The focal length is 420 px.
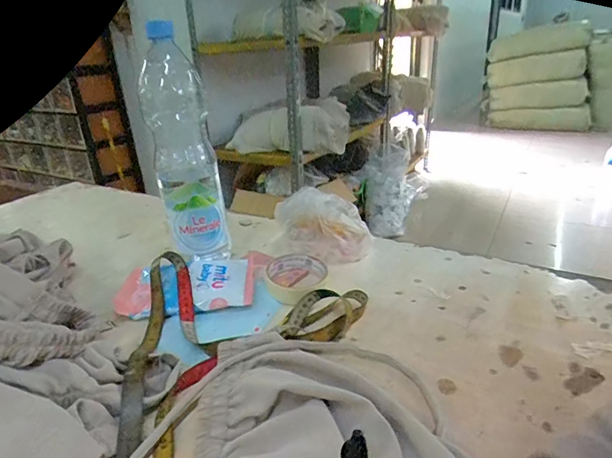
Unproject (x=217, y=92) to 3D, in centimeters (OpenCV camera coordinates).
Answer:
(-39.3, -60.4, 184.0)

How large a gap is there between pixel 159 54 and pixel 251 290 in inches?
12.54

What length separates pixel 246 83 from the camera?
1723mm

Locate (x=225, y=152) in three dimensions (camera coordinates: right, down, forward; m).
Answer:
(-0.362, -0.345, 1.876)

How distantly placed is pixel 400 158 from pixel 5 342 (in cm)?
229.9

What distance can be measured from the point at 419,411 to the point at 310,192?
323mm

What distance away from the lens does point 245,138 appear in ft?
6.19

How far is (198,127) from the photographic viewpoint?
1.859 feet

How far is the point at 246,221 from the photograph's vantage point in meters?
0.77

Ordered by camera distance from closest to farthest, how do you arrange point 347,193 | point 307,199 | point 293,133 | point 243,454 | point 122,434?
point 243,454
point 122,434
point 307,199
point 293,133
point 347,193

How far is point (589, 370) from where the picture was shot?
39.7 centimetres

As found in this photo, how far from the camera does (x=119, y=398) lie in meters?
0.37

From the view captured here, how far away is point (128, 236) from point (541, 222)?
2127 millimetres

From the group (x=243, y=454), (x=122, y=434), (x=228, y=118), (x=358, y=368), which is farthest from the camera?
(x=228, y=118)

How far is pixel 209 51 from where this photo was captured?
5.730 ft

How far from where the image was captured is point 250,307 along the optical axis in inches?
20.57

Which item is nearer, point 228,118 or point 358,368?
point 358,368

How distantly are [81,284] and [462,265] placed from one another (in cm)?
55.0

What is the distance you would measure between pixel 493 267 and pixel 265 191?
1.41 metres

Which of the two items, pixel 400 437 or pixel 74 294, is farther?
pixel 74 294

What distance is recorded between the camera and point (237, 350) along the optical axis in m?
0.42

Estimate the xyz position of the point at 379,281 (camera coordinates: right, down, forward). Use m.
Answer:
(0.100, 0.071, 0.564)

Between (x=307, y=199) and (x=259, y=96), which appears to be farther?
(x=259, y=96)
